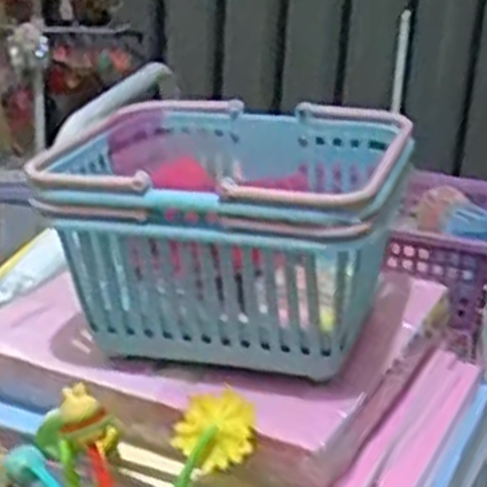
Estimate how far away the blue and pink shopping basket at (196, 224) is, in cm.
45.0
